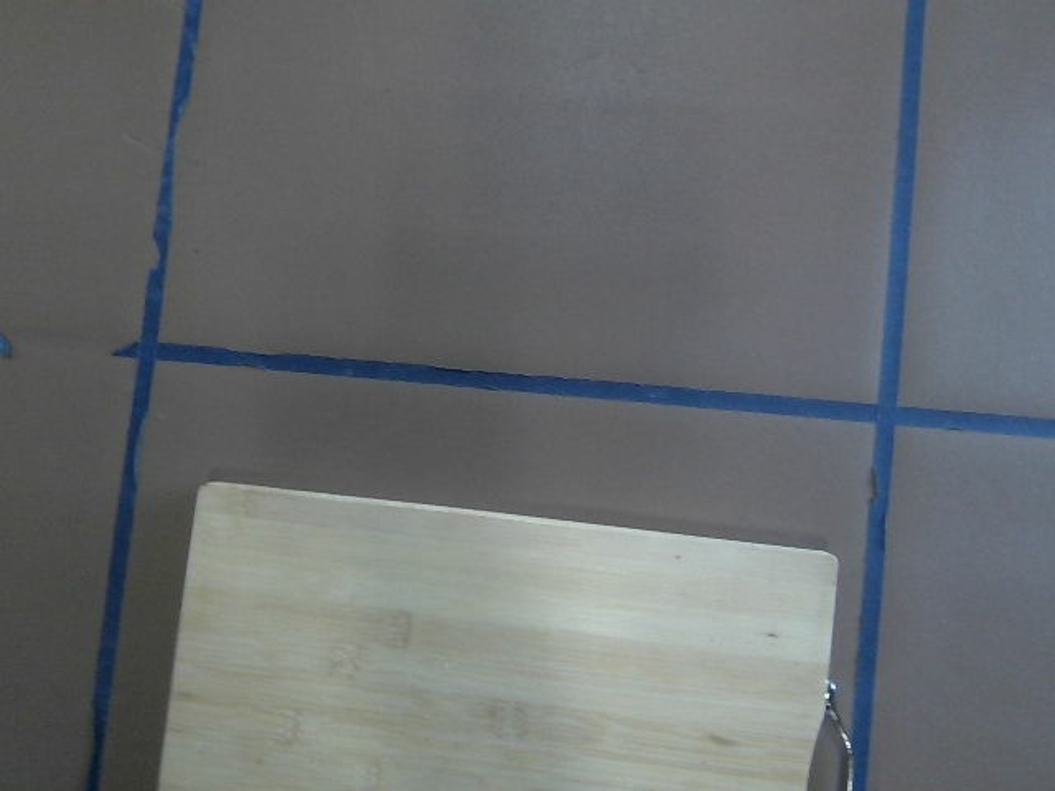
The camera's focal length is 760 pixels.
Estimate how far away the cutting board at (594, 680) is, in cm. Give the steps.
Physical size ≈ 33.4 cm
Opposite edges: (179, 635), (821, 705)
Size in pixels = √((821 − 179)² + (705 − 635)²) = 646 px
Distance = focal length × physical size / size in pixels = 760 × 33.4 / 646 = 39.3 cm
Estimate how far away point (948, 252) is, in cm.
41.3
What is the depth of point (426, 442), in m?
0.42
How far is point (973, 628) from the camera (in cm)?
40.0
